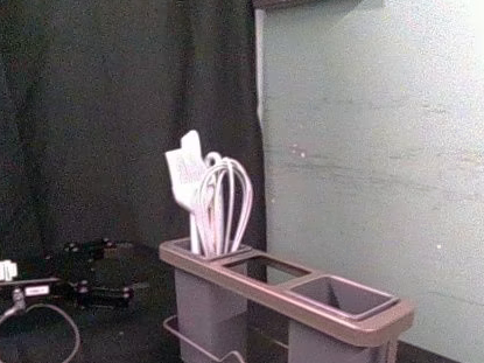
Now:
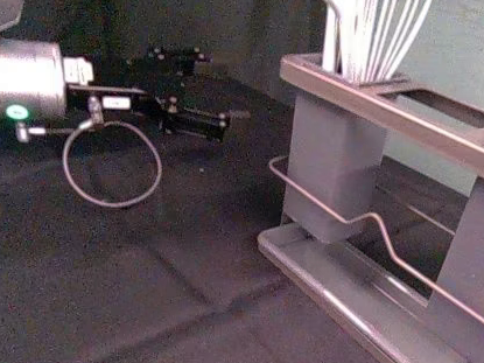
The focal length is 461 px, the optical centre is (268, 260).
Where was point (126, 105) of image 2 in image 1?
[45, 291]
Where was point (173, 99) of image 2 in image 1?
[84, 282]
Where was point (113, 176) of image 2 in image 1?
[41, 349]
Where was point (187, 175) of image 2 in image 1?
[107, 339]
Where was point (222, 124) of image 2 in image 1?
[125, 295]
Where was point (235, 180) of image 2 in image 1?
[149, 337]
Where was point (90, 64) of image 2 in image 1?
[14, 264]
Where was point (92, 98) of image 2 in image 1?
[16, 290]
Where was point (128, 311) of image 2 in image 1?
out of view
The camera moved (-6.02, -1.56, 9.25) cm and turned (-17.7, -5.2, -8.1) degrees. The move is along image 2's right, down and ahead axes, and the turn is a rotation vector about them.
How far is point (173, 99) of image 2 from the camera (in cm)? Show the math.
In image 1: (84, 282)
Lens distortion: small
Without the rotation = (84, 282) rotated by (17.7, 5.2, 8.1) degrees = (133, 115)
Disparity in x = 133 − 173 = -40 px
Pixels from centre = 133 − 268 = -135 px
Depth = (focal length × move right − pixels from centre × move ahead) / disparity = (461 × (-6.02) − (-135) × 9.25) / (-40) = (-2775.22 − (-1248.75)) / (-40) = -1526.47 / (-40) = 38.2 cm
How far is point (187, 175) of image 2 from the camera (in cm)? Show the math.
In image 1: (107, 339)
Lens distortion: small
Without the rotation = (107, 339) rotated by (17.7, 5.2, 8.1) degrees = (153, 176)
Disparity in x = 153 − 187 = -34 px
Pixels from centre = 153 − 268 = -115 px
Depth = (focal length × move right − pixels from centre × move ahead) / disparity = (461 × (-6.02) − (-115) × 9.25) / (-34) = (-2775.22 − (-1063.75)) / (-34) = -1711.47 / (-34) = 50.3 cm
